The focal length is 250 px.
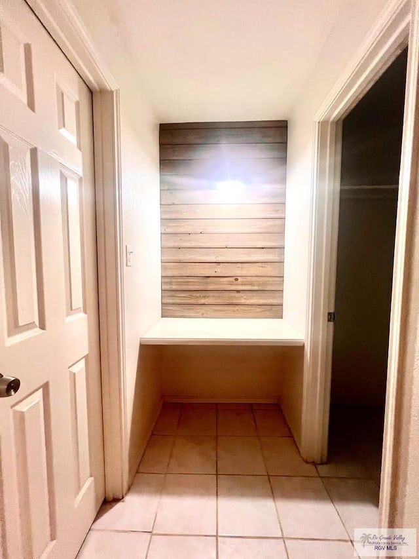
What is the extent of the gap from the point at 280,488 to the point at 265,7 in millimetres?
2320

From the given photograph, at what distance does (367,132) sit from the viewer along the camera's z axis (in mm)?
1989

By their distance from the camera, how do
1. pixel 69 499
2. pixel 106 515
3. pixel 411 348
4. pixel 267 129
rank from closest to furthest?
pixel 411 348 < pixel 69 499 < pixel 106 515 < pixel 267 129

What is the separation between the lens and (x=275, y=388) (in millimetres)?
2186

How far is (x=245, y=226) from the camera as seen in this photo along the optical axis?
2014 mm

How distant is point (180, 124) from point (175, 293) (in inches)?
54.0

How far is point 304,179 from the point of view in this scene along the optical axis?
5.21 ft

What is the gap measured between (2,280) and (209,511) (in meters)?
1.39

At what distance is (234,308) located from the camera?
81.7 inches

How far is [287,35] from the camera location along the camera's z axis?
1.18 meters

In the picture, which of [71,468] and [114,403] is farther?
[114,403]

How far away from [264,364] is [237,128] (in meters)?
1.95

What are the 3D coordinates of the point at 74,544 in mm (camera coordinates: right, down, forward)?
(-553, 1082, 1016)

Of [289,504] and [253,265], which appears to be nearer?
[289,504]

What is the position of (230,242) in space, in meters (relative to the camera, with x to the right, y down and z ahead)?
(0.17, -0.30, 2.03)

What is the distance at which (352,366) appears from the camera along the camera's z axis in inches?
85.3

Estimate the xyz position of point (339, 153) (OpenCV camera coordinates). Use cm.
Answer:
(73, -71, 140)

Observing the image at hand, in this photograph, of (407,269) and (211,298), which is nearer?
(407,269)

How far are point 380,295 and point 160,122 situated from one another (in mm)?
2299

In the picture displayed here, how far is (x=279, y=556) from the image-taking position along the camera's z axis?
1.05m

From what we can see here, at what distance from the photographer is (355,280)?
2.10 m

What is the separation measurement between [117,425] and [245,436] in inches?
38.1

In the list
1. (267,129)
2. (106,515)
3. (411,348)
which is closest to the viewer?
(411,348)
